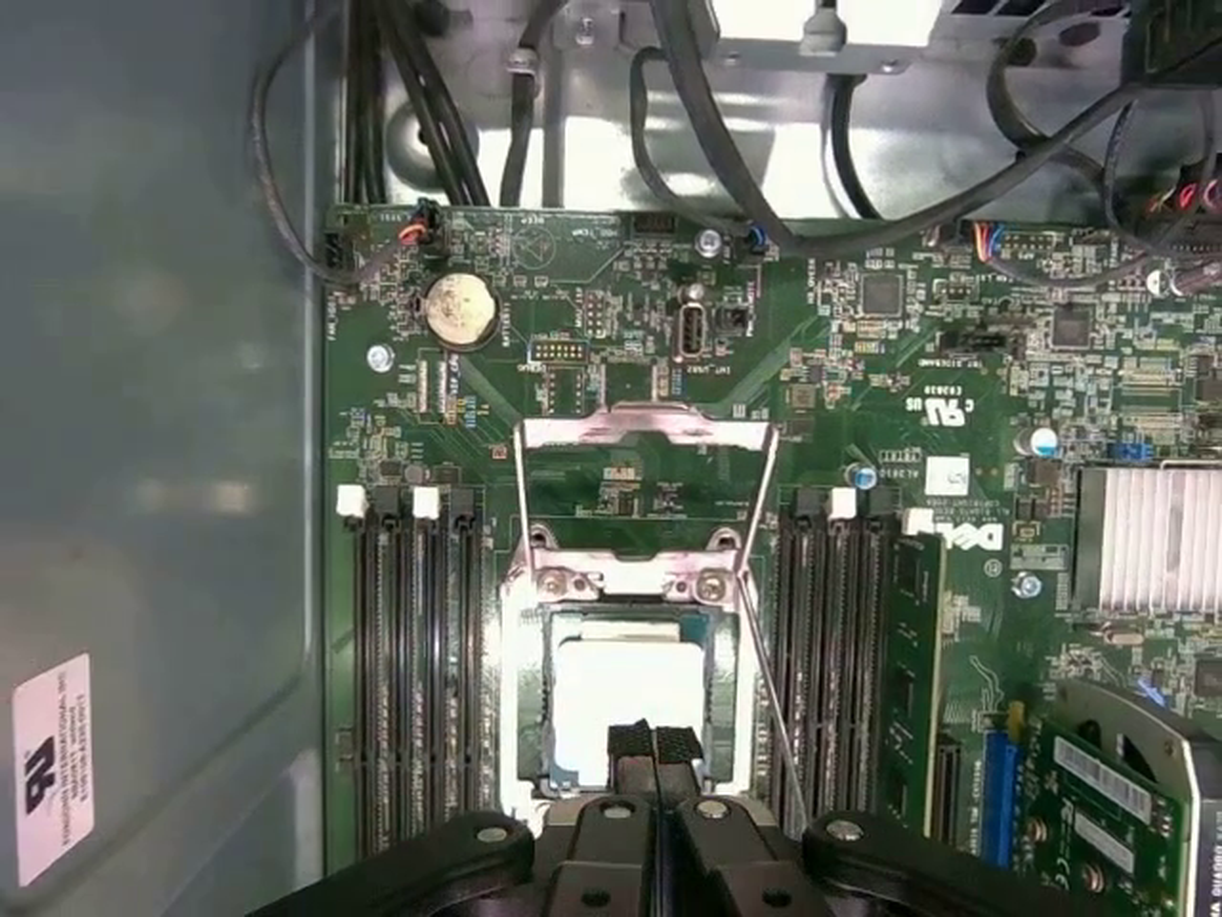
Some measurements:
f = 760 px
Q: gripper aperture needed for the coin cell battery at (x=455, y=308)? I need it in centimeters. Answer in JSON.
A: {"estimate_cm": 2.3}
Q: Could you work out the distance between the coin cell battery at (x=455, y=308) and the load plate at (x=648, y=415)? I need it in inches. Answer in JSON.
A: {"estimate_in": 2.5}
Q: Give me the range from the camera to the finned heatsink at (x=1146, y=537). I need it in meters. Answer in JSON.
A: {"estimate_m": 0.218}
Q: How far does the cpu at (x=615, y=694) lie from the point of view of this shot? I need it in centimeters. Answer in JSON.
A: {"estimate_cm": 22.0}
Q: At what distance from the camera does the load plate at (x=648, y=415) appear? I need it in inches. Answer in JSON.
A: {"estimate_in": 8.7}
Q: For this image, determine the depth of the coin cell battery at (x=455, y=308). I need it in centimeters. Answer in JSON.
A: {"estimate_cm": 21.4}
